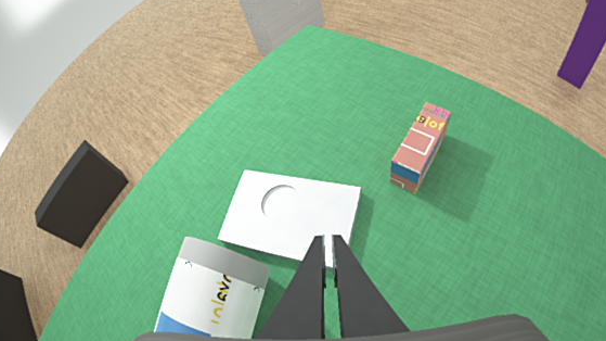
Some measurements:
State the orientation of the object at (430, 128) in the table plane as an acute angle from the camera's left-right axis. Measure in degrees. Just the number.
54
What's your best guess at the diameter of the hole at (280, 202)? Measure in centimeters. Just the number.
3.3
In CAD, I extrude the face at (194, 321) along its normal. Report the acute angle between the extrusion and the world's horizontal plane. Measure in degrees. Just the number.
70
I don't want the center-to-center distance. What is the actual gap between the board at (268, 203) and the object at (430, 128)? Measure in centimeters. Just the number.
2.5
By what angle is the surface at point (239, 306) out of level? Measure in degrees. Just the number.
62
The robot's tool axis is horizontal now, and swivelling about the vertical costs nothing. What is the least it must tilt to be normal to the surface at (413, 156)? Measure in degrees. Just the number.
90
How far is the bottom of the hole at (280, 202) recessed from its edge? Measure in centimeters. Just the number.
0.3
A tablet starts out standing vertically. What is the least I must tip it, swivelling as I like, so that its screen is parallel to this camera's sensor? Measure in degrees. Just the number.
55
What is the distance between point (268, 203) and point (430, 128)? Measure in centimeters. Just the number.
14.3
